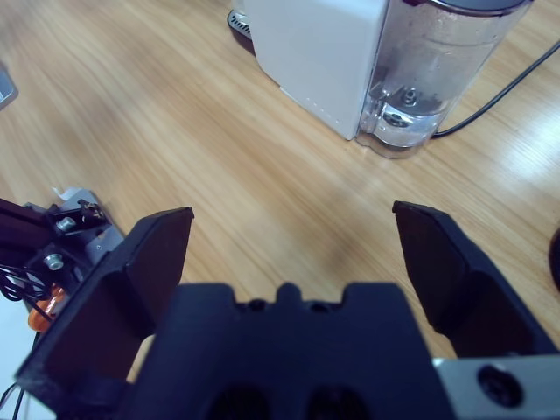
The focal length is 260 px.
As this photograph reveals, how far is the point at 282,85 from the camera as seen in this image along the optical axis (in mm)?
338

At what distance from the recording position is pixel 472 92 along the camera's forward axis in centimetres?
31.8

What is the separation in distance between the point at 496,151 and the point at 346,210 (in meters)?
0.18

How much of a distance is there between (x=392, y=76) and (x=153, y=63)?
355mm

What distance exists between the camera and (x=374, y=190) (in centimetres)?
29.2

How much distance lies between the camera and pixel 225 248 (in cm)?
28.6

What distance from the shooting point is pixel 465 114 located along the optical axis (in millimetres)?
310

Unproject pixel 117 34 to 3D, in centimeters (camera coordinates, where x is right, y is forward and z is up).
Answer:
(-27.7, 41.5, 30.7)

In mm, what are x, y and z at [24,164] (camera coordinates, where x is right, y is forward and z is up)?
(-365, 351, 81)

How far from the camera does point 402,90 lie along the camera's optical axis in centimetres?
21.8

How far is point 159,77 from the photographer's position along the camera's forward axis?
375 millimetres

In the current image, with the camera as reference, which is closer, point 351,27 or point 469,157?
point 351,27

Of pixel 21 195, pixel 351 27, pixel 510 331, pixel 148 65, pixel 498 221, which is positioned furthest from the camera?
pixel 148 65

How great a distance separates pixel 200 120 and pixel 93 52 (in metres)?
0.25

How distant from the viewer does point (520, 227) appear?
26.4 cm

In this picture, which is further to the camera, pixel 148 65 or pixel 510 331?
pixel 148 65

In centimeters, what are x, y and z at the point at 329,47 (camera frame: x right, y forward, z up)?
(3.7, 22.8, 15.4)

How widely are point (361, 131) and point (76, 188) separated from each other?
356 mm

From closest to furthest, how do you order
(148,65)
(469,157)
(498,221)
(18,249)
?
1. (18,249)
2. (498,221)
3. (469,157)
4. (148,65)

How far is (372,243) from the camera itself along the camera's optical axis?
0.27 m

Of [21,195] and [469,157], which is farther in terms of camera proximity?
[21,195]

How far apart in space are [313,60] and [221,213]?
18.6 centimetres

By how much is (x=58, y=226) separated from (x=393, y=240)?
351 millimetres
